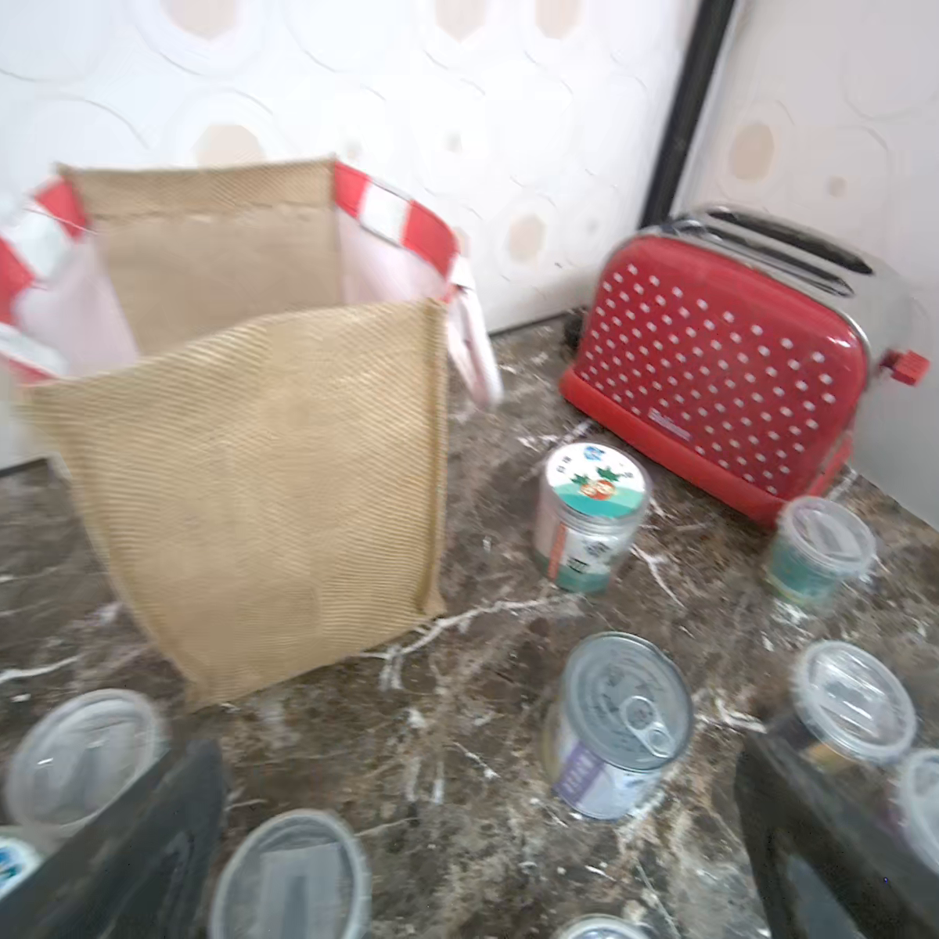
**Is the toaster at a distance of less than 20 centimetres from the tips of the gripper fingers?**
No

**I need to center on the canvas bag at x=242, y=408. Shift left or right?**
Left

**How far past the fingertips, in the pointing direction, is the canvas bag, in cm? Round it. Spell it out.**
Seventeen centimetres

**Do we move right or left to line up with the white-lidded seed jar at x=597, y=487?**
Right

